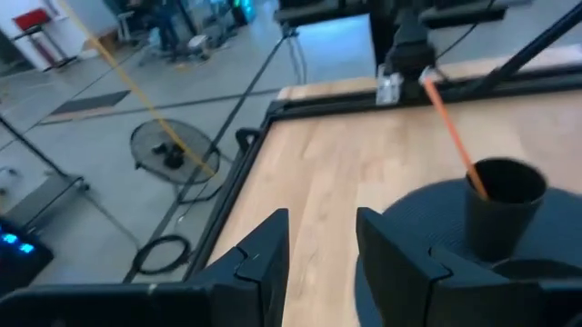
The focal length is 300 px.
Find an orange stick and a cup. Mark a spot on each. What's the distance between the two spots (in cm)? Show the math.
Orange stick: at (474, 180), depth ~ 34.0 cm
Cup: at (500, 214), depth ~ 31.7 cm
Gap in the image plane ~ 3.9 cm
Depth gap = 34.0 - 31.7 = 2.3 cm
Total distance = sqrt(gap in the image plane**2 + depth gap**2) = sqrt(3.9**2 + 2.3**2) = 4.5 cm
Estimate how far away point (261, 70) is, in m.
3.316
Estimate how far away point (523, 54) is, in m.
0.559
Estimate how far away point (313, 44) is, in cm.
354.4
